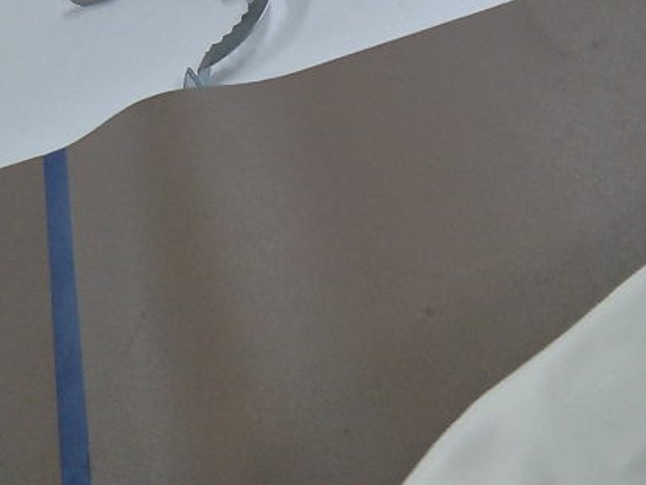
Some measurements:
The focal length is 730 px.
I want to know how far the spot at pixel column 173, row 390 is from the camera.
=> Approximately 0.237 meters.
I'd like to know which is nearer the camera: the spot at pixel column 290, row 449 or the spot at pixel column 579, row 8.
=> The spot at pixel column 290, row 449.
distance from camera to the spot at pixel column 419, row 305?
=> Approximately 0.236 meters.
From this vantage point, how far off is the spot at pixel column 333, row 223?
=> Approximately 0.257 meters.
The spot at pixel column 127, row 269 is how far from the camera?
=> Approximately 0.263 meters.
distance from camera to the spot at pixel column 52, row 171?
=> Approximately 0.292 meters.
